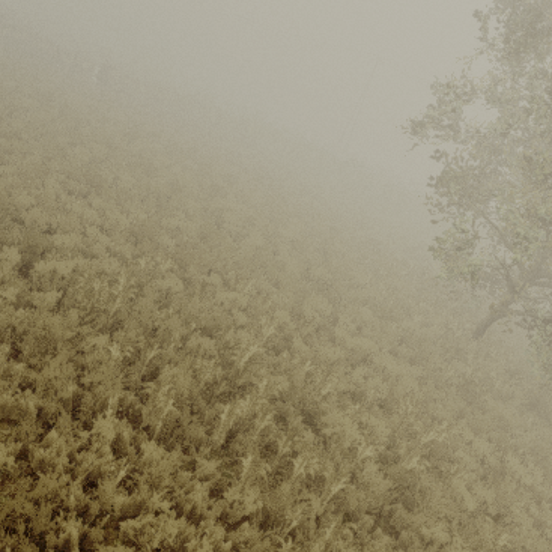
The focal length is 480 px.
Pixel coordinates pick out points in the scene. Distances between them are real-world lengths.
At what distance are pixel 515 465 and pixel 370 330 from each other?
450 cm

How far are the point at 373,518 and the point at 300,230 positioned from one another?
1217 centimetres

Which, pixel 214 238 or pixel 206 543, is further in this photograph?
pixel 214 238

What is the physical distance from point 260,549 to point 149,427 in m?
2.16

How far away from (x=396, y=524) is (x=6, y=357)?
18.7 feet

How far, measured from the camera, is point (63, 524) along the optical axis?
4.53 meters

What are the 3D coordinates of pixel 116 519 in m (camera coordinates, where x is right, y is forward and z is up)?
(-1.70, 5.10, -2.58)

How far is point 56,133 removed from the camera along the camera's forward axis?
1620cm

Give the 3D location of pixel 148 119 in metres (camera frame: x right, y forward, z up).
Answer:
(-7.17, 26.32, 8.76)

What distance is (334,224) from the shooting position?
72.2ft

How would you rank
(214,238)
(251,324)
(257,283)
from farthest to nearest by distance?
(214,238)
(257,283)
(251,324)

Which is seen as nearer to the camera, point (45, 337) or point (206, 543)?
point (206, 543)

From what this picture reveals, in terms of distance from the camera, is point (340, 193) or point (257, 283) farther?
point (340, 193)

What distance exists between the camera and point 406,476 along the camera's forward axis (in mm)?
7293

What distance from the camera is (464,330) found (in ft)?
50.9

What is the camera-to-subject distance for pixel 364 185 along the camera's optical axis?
34843mm

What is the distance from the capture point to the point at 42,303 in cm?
732

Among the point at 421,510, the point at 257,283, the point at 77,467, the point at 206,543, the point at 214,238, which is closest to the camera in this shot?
the point at 206,543

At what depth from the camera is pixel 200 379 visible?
685 cm

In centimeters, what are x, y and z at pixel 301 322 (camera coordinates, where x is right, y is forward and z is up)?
(52, 1012, -96)

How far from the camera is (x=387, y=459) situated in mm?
8048
